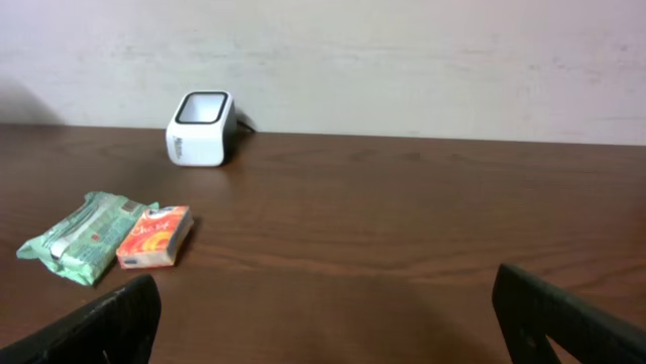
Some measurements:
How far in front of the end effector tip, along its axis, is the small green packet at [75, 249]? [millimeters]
The approach-axis offset between the TCP and the small green packet at [75, 249] is 181 mm.

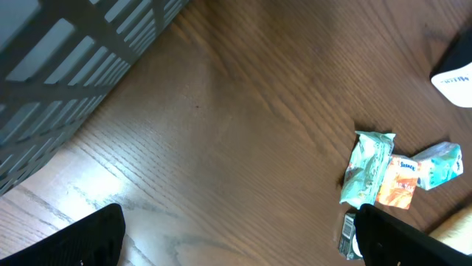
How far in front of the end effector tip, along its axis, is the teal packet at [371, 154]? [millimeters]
The approach-axis offset between the TCP and the teal packet at [371, 154] is 214 mm.

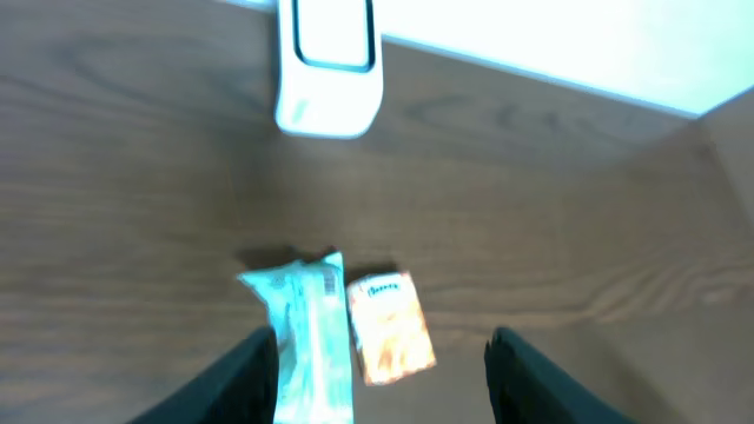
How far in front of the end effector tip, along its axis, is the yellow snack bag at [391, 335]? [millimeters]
The approach-axis offset between the TCP and the yellow snack bag at [391, 335] is 148 mm.

